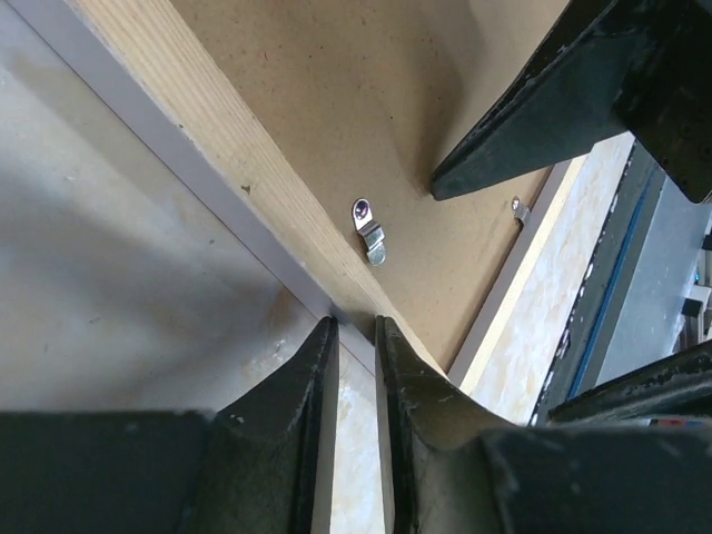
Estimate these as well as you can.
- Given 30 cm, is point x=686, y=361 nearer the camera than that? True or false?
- true
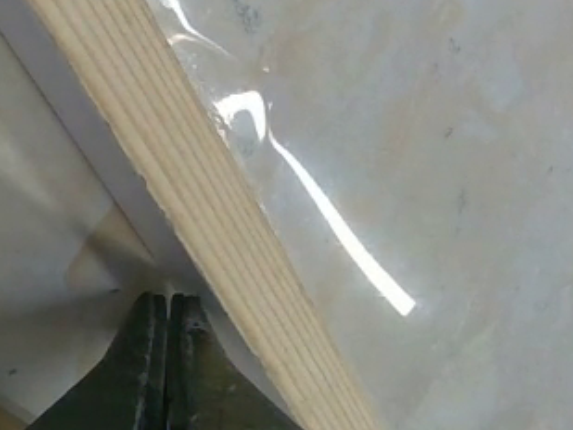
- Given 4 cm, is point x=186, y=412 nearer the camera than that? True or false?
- false
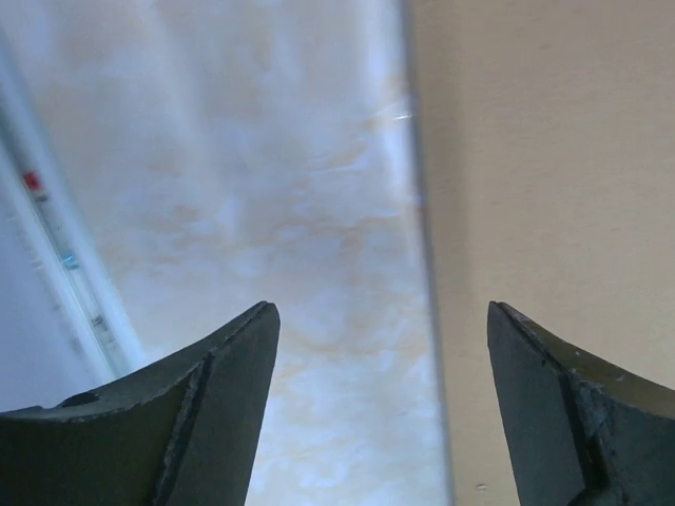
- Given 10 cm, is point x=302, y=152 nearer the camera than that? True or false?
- false
